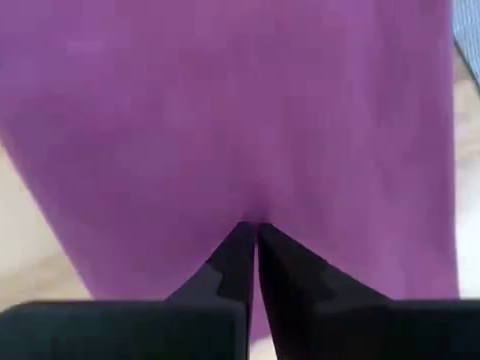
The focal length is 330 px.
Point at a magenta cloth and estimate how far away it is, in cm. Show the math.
Pixel: (206, 119)
Edges: (7, 149), (453, 149)
Size in the image = 453 - 7 = 446 px
Real size ≈ 15.1 cm
Depth = focal length × real size / size in the image = 330 × 15.1 / 446 = 11.2 cm
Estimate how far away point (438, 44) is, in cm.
10.2
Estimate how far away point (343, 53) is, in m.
0.10
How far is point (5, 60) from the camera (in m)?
0.09
